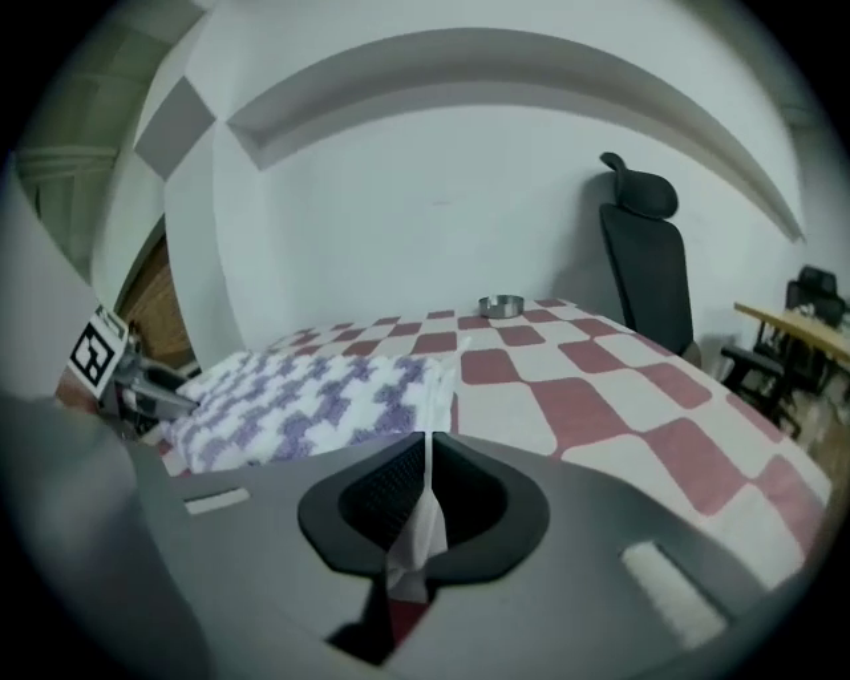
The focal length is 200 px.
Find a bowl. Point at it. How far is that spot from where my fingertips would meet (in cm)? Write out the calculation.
Where the fingertips would meet: at (414, 430), depth ≈ 10.7 cm
Bowl: at (501, 307), depth ≈ 39.4 cm
Ahead = object depth - fingertip depth = 39.4 - 10.7 = 28.7 cm
Right of the fingertips ≈ 16.0 cm
Down from the fingertips ≈ -11.3 cm
Straight-line distance = sqrt(ahead^2 + right^2 + down^2) = sqrt(28.7^2 + 16.0^2 + (-11.3)^2) = 34.7 cm
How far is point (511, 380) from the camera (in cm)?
20.4
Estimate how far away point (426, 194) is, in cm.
46.4
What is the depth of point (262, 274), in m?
0.520
